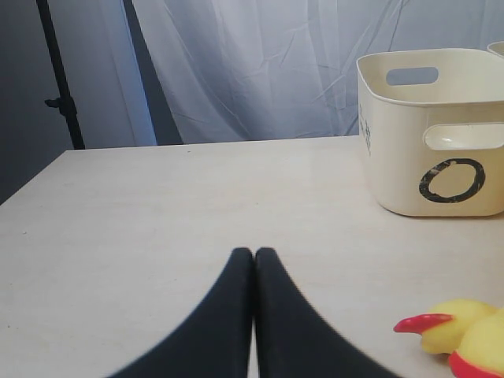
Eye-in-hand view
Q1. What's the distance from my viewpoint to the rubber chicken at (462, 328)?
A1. Approximately 0.264 meters

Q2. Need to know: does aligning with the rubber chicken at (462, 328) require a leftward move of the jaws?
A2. No

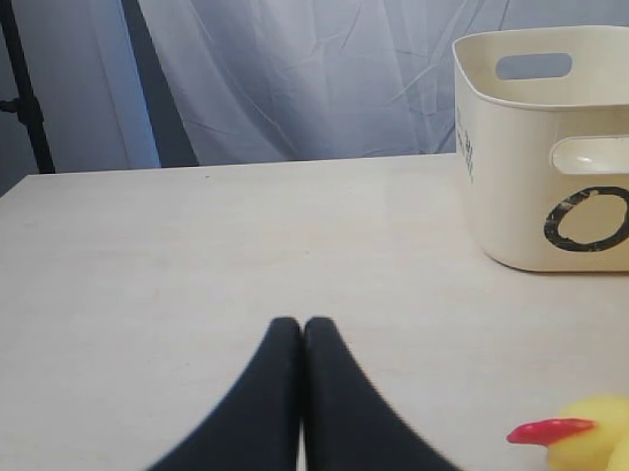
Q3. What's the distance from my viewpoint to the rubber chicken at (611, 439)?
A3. Approximately 0.263 meters

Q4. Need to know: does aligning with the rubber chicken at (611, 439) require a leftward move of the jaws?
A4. No

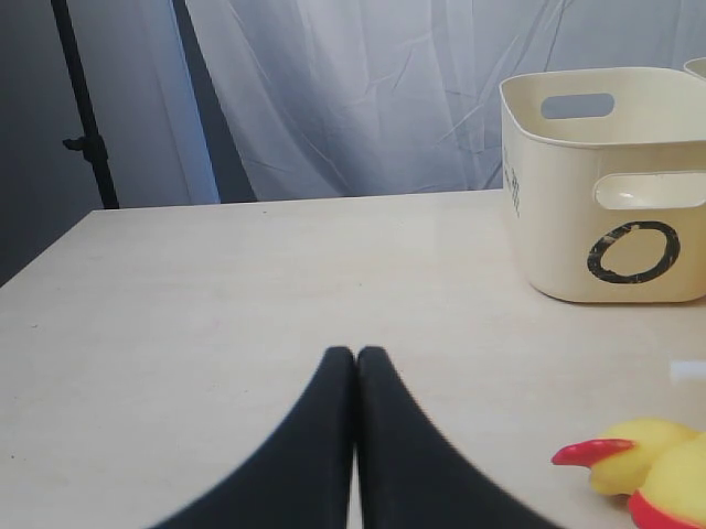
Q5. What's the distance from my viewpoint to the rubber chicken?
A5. Approximately 0.263 meters

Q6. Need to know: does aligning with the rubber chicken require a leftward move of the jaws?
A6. No

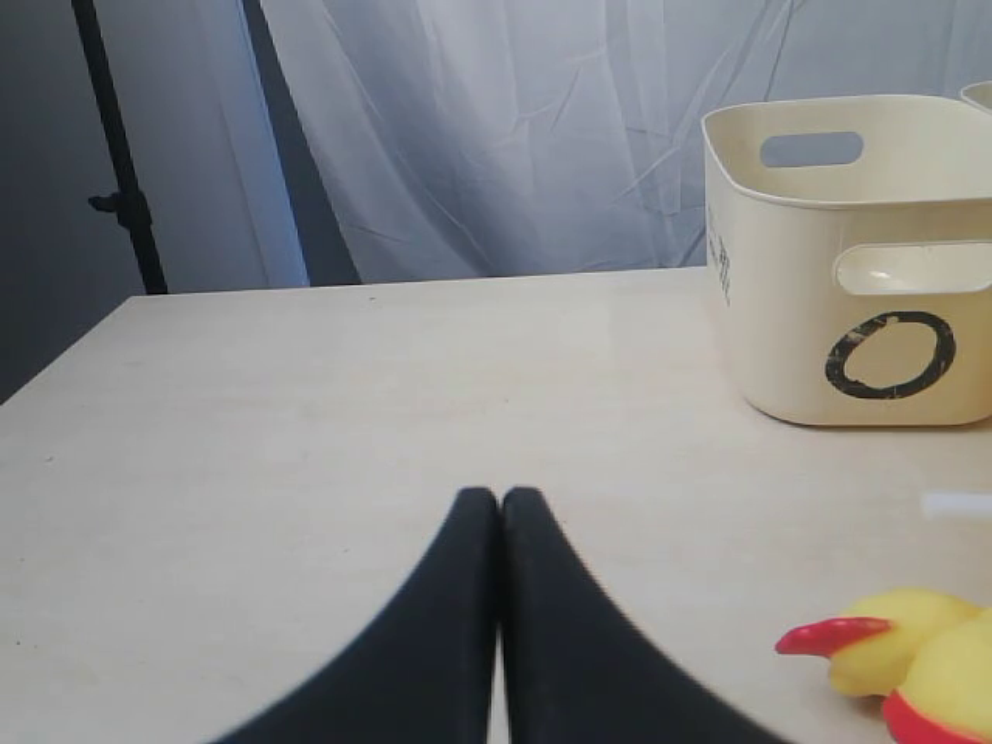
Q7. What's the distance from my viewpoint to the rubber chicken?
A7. Approximately 0.263 meters

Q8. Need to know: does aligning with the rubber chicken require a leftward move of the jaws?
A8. No

